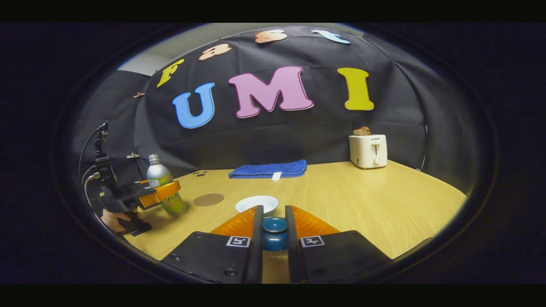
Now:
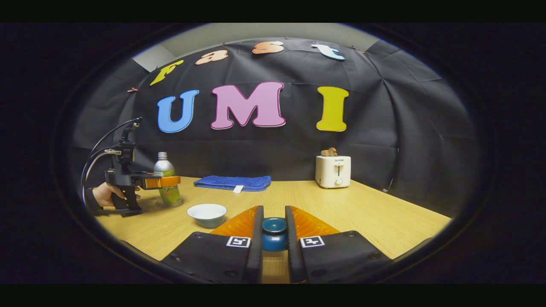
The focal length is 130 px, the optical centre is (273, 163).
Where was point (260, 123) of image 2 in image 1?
[288, 107]
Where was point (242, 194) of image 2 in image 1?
[281, 181]
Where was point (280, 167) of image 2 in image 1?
[315, 150]
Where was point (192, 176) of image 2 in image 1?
[226, 168]
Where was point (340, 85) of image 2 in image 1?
[357, 66]
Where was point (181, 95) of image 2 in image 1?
[196, 90]
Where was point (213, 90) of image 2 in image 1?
[229, 80]
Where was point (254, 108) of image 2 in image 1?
[278, 92]
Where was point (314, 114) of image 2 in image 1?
[340, 94]
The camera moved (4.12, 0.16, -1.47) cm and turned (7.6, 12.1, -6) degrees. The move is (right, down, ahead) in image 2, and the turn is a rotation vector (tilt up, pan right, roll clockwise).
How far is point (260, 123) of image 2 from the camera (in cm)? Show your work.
Same point in image 1: (288, 107)
Lens distortion: too large to triangulate
Depth by eye ≈ 59.1 cm
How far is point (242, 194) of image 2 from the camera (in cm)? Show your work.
Same point in image 1: (281, 181)
Lens distortion: small
Without the rotation = (281, 181) rotated by (-7.6, -12.1, 6) degrees = (250, 199)
Disparity in x = 250 - 242 = 8 px, too small to triangulate
Depth by eye ≈ 47.4 cm
